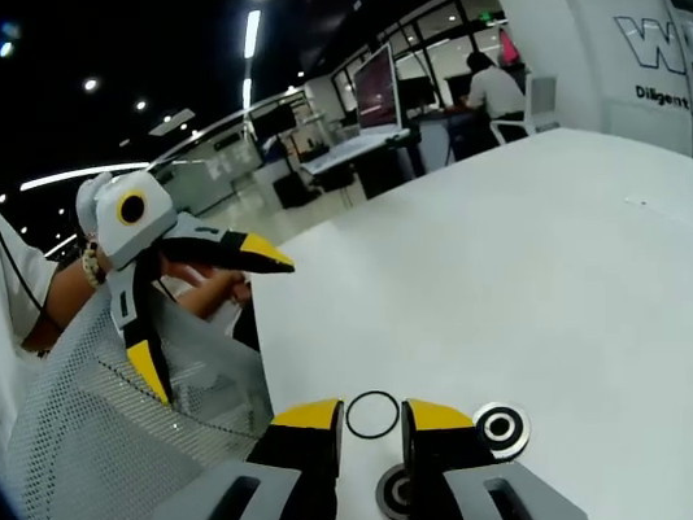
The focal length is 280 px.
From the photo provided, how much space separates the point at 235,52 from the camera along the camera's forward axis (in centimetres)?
286.2

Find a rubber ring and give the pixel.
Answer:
(371, 396)

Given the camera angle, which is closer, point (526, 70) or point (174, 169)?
point (526, 70)

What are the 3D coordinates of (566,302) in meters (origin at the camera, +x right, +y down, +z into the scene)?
(0.205, 0.040, 0.195)

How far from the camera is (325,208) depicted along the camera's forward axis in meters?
3.263

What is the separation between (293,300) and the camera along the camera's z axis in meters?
0.372

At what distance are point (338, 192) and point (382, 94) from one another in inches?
121.41

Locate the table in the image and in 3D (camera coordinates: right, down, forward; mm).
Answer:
(537,260), at (217, -1, 258)

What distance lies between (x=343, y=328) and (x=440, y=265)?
14.0 centimetres

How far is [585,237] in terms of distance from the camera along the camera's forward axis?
0.816 feet

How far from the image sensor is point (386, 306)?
29.4 cm

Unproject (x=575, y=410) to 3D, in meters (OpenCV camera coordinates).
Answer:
(0.156, 0.105, 0.118)

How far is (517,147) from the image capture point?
25.37 inches

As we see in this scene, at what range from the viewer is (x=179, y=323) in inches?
9.77

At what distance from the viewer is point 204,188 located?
4828 millimetres

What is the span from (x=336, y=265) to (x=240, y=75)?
4864mm

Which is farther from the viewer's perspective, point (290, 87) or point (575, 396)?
point (290, 87)

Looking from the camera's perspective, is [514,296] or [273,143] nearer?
[514,296]

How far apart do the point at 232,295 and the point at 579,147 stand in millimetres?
1136
